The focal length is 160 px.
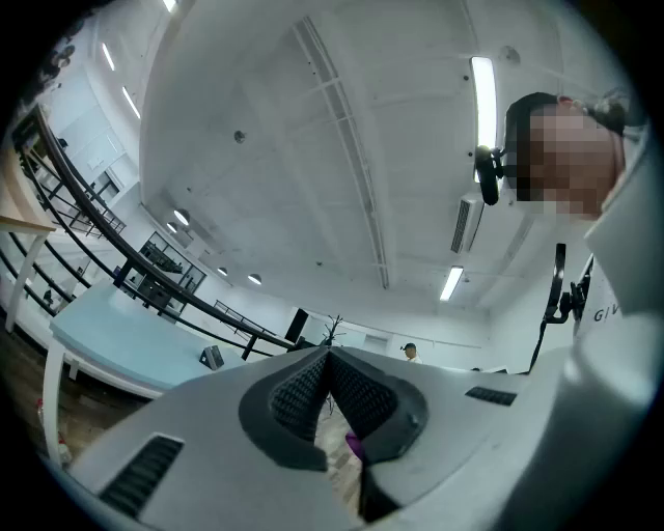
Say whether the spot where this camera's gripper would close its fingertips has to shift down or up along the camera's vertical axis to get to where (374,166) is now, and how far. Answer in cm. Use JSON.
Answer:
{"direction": "up", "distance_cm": 150.2}

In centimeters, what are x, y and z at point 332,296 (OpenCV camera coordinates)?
(2.0, 103.6, 513.0)

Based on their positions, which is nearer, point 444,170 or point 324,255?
point 444,170

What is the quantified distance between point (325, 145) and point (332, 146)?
0.124 metres

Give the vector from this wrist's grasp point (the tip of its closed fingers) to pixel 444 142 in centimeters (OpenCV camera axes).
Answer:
(143.0, -162.2, 132.2)

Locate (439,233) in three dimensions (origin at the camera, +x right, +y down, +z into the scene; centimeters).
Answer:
(198.8, -57.8, 254.1)

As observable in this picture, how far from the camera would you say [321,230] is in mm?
3824

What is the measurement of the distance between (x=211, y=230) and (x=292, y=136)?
5685 millimetres

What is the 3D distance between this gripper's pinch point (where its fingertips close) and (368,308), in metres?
4.711

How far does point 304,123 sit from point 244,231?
4.136 metres

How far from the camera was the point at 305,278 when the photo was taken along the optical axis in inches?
229.18

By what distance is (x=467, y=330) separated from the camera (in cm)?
322.1

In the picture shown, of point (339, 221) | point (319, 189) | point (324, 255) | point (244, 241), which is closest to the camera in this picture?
point (319, 189)

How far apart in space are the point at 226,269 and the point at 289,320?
458.0 cm

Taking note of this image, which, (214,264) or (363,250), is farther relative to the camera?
(214,264)

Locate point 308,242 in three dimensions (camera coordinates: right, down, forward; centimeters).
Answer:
(-65.8, -64.8, 436.5)

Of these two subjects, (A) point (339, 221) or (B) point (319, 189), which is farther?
(A) point (339, 221)

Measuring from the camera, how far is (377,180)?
7.192 feet

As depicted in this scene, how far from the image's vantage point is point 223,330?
5915mm

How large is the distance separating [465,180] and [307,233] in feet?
11.594

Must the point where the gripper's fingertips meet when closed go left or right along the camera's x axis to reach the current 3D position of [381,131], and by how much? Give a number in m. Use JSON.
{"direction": "right", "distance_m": 0.642}

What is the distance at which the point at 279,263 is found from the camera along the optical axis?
5.948 meters

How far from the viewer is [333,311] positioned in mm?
4848

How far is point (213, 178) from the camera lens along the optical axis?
10.823 feet

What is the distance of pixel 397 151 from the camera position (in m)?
1.789

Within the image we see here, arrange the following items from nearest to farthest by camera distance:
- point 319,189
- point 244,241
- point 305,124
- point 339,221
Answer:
point 305,124 < point 319,189 < point 339,221 < point 244,241

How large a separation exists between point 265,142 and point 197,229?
16.648 ft
